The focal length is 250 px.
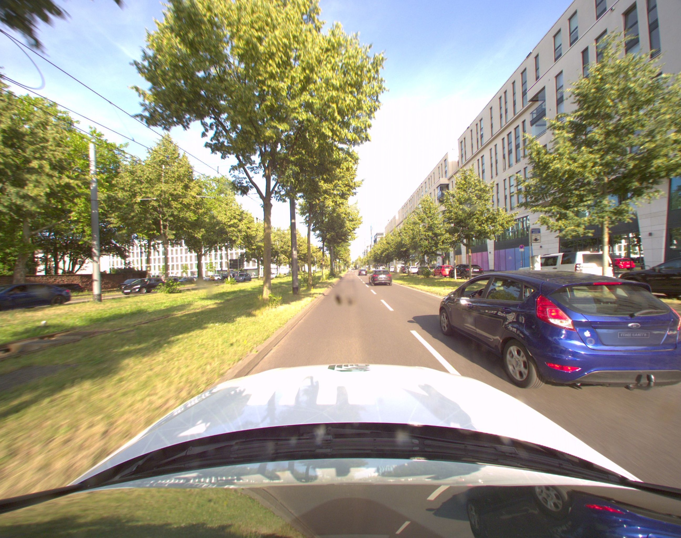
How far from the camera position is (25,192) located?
10146 millimetres

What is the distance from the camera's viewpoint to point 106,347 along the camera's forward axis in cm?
513

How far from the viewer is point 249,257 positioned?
5968 centimetres

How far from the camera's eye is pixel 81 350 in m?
4.92

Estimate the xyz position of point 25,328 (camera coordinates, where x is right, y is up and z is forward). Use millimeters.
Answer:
(-8728, -1640, 6955)

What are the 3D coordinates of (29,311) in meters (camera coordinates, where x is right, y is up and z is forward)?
(-13.92, -1.92, 11.21)

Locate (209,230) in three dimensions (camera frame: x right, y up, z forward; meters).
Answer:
(-15.34, 4.16, 28.78)

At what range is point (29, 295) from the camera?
13.1 m

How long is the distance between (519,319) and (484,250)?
44067mm

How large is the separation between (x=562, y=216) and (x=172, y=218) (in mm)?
25043

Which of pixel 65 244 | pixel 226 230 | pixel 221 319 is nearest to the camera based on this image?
pixel 221 319

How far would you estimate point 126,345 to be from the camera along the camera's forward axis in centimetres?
530

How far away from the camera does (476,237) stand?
1823 centimetres

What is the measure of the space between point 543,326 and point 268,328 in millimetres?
5113

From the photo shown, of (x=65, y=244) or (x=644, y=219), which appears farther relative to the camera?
(x=65, y=244)

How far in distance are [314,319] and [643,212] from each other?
26.3 m

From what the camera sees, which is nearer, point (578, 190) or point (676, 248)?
point (578, 190)

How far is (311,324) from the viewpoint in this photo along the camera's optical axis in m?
7.07

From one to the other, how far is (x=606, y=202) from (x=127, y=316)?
17255 mm

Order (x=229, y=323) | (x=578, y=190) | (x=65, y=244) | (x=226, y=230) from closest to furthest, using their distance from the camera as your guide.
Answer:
(x=229, y=323), (x=578, y=190), (x=226, y=230), (x=65, y=244)

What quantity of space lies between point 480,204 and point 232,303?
1643 cm

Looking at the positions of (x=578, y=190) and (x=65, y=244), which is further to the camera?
(x=65, y=244)

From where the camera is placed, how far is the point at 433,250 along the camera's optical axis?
27333 millimetres
